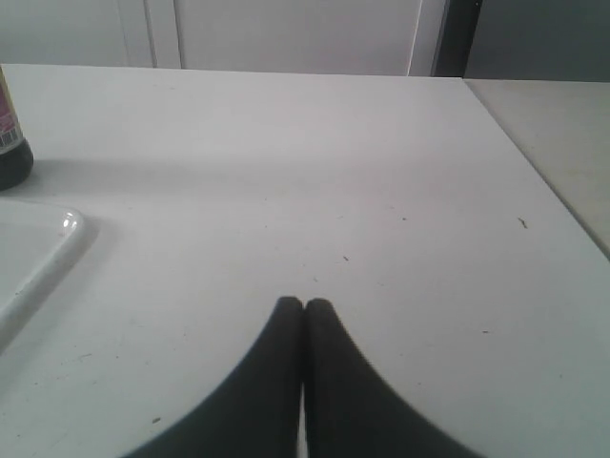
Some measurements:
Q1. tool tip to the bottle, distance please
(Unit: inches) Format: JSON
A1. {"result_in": 16.0}

